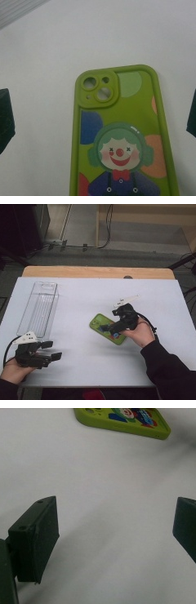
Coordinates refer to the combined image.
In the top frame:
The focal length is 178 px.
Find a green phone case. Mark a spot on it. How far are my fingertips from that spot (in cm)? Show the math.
Where the fingertips would meet: at (101, 108), depth ≈ 11.2 cm
Green phone case: at (123, 135), depth ≈ 14.0 cm
Forward = object depth - fingertip depth = 14.0 - 11.2 = 2.8 cm
Right of the fingertips ≈ 1.9 cm
Down from the fingertips ≈ 2.3 cm
Distance = √(forward² + right² + down²) = √(2.8² + 1.9² + 2.3²) = 4.1 cm
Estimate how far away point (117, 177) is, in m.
0.128
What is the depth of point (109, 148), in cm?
13.8
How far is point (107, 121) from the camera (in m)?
0.148
